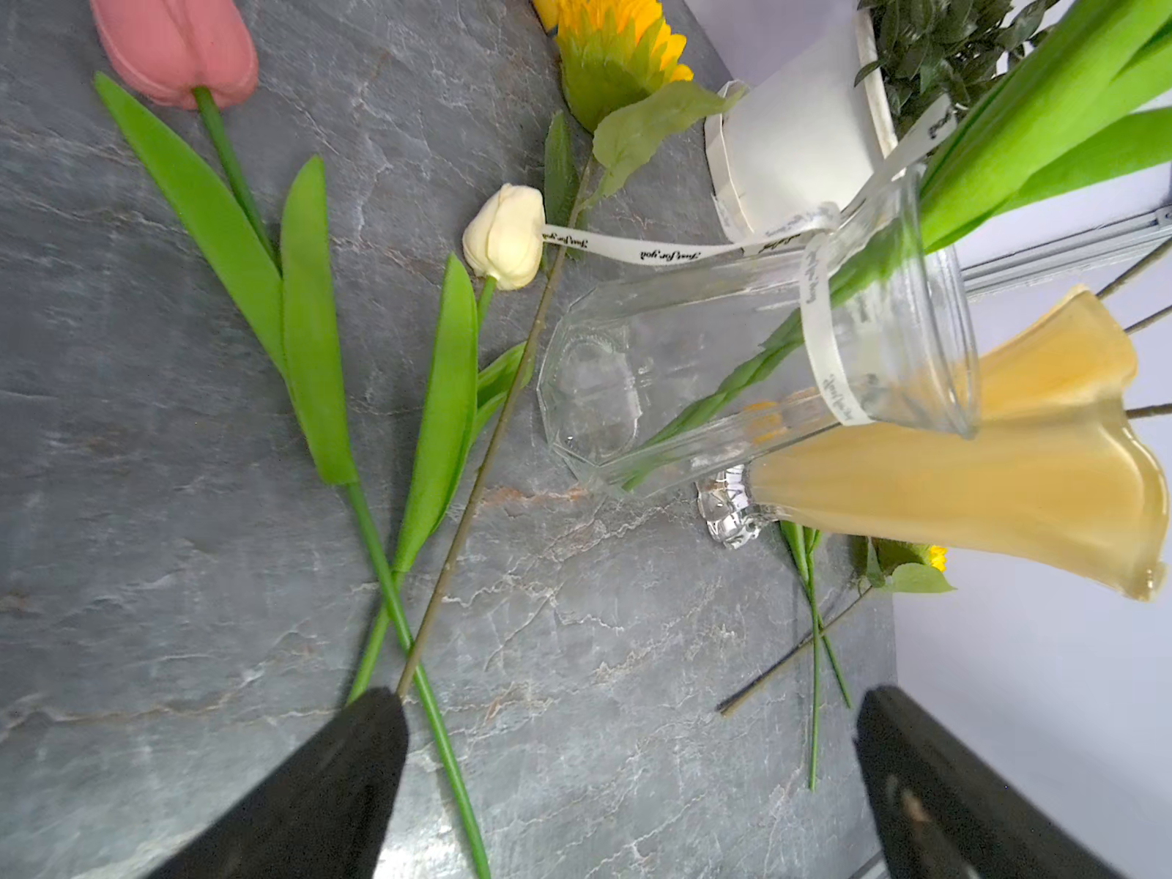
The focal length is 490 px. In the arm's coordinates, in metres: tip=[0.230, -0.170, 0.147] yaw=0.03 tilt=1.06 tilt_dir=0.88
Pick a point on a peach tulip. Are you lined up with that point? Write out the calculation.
Peach tulip: pixel (174, 44)
Spot straight below the gripper: (342, 646)
Error right in the picture ≈ -0.078 m
Error up in the picture ≈ 0.162 m
Picture right, in the arm's axes = (cos(yaw), sin(yaw)) = (cos(0.03), sin(0.03)) = (1.000, 0.030)
Picture up, in the arm's axes = (-sin(yaw), cos(yaw)) = (-0.030, 1.000)
Move = error right * picture right + error up * picture up = -0.078 * (1.000, 0.030) + 0.162 * (-0.030, 1.000) = (-0.083, 0.160) m
Target = tip + move = (0.230, -0.170) + (-0.083, 0.160) = (0.147, -0.010) m
Distance to move = sqrt((-0.083)^2 + 0.160^2) = 0.180 m
Lined up (within 0.02 m)? 0.180 >= 0.02, so no
